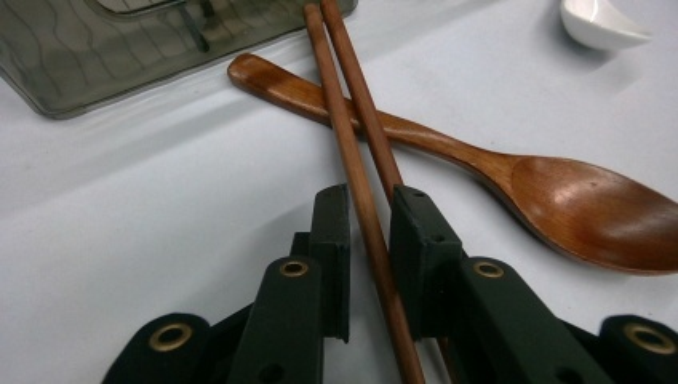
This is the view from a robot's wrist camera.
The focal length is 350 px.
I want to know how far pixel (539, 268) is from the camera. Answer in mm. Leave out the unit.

124

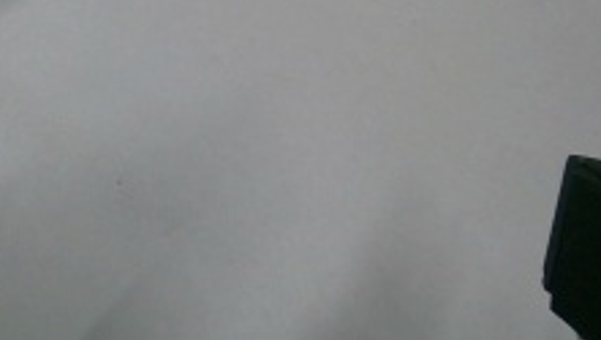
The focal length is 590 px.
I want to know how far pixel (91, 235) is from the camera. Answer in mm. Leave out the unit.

133

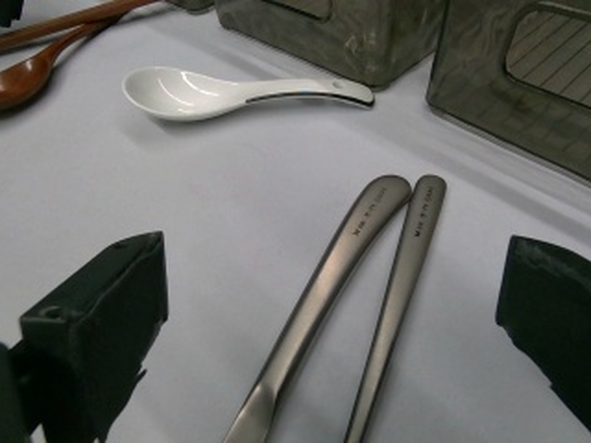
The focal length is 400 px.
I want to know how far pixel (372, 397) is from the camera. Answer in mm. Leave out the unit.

122

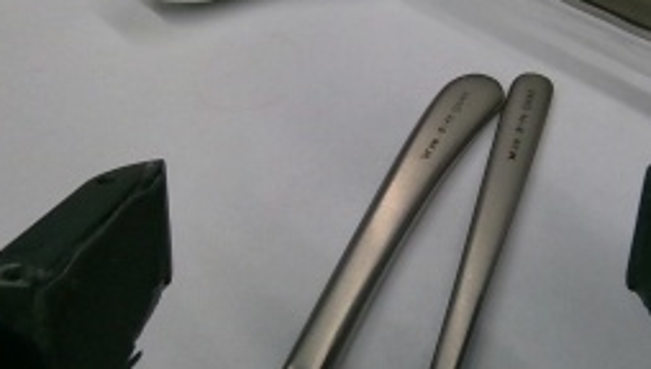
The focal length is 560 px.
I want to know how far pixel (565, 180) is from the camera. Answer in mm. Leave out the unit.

151

